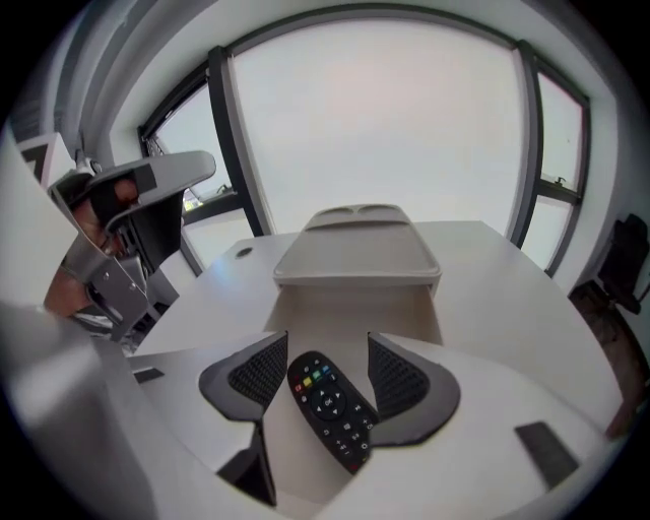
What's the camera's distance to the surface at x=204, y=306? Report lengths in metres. approx. 0.263 m
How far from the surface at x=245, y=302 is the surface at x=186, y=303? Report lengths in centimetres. approx. 17.4 cm
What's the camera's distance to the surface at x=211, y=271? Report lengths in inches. approx. 14.5 in
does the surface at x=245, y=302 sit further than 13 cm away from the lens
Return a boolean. true
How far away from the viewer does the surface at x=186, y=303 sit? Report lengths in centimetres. approx. 27.5 cm
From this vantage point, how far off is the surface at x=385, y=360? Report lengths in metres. approx. 0.072 m
